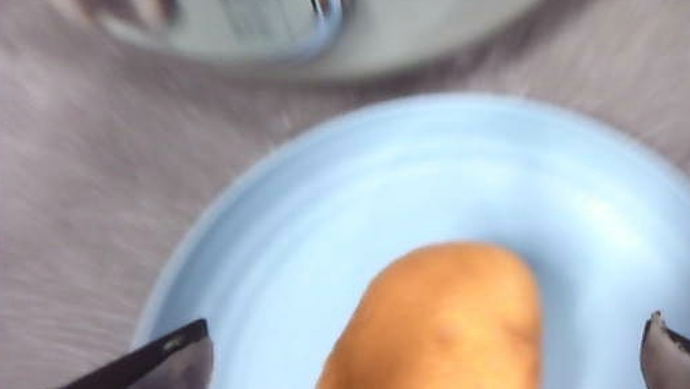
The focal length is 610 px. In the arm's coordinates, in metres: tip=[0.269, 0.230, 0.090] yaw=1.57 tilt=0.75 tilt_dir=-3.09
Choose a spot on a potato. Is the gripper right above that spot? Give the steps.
Potato: at (432, 384)
Spot straight below the gripper: (432, 353)
Gap right in the image ≈ 0.000 m
Gap up in the image ≈ -0.007 m
Image right, in the arm's axes = (cos(yaw), sin(yaw)) = (cos(1.57), sin(1.57)) = (0.001, 1.000)
Image up, in the arm's axes = (-sin(yaw), cos(yaw)) = (-1.000, 0.001)
Move = gap right × image right + gap up × image up = 0.000 × (0.001, 1.000) + (-0.007) × (-1.000, 0.001) = (0.007, 0.000) m
Target = tip + move = (0.269, 0.230) + (0.007, 0.000) = (0.276, 0.230) m
Distance to move = √(0.007² + 0.000²) = 0.007 m
Lined up (within 0.02 m)? 0.007 < 0.02, so yes
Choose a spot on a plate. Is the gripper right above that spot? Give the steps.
Plate: at (623, 235)
Spot straight below the gripper: (432, 353)
Gap right in the image ≈ 0.063 m
Gap up in the image ≈ 0.049 m
Image right, in the arm's axes = (cos(yaw), sin(yaw)) = (cos(1.57), sin(1.57)) = (0.001, 1.000)
Image up, in the arm's axes = (-sin(yaw), cos(yaw)) = (-1.000, 0.001)
Move = gap right × image right + gap up × image up = 0.063 × (0.001, 1.000) + 0.049 × (-1.000, 0.001) = (-0.049, 0.063) m
Target = tip + move = (0.269, 0.230) + (-0.049, 0.063) = (0.220, 0.293) m
Distance to move = √((-0.049)² + 0.063²) = 0.080 m
Lined up (within 0.02 m)? 0.080 ≥ 0.02, so no
